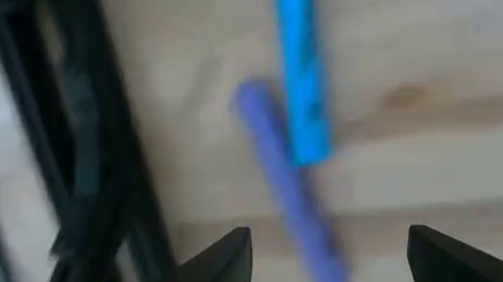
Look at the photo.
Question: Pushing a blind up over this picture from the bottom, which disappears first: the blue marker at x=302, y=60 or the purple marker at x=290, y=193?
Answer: the purple marker

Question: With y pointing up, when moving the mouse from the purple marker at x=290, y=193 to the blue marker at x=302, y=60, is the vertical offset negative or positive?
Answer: positive

